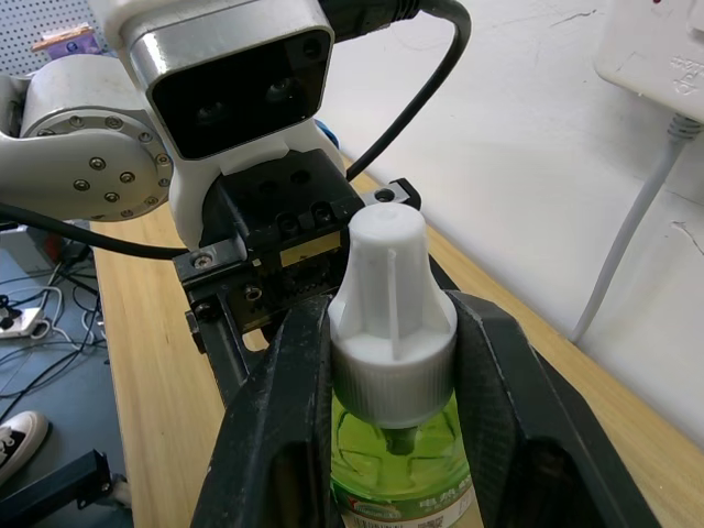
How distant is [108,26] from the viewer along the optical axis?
9.2 cm

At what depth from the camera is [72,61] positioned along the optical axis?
0.18 m

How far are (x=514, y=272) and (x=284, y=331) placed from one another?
12.88 inches

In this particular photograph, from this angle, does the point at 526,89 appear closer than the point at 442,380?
No

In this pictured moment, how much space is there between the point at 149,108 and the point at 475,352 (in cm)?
8.6

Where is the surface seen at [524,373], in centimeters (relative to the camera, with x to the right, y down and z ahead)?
(2.7, 1.7, 6.6)

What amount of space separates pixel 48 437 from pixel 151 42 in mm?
1097

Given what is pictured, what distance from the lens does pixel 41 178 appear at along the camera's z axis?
165 mm

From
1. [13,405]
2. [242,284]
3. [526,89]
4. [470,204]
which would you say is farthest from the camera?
[13,405]

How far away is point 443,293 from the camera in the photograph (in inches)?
3.48

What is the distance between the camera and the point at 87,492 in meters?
0.79

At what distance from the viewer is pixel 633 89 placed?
181mm

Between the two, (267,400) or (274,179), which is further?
(274,179)

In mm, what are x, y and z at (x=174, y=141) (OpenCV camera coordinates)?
(-45, -31, 109)

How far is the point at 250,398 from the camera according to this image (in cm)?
6.5

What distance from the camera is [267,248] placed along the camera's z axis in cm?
12.3

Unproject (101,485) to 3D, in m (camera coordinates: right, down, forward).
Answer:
(-0.471, 0.422, 0.800)

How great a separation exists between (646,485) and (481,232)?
0.22 m

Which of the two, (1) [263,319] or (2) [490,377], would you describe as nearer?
(2) [490,377]

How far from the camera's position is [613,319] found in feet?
0.99

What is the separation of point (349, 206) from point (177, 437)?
254 mm

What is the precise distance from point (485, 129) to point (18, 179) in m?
0.30

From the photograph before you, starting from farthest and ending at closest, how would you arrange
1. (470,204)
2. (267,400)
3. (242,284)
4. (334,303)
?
1. (470,204)
2. (242,284)
3. (334,303)
4. (267,400)
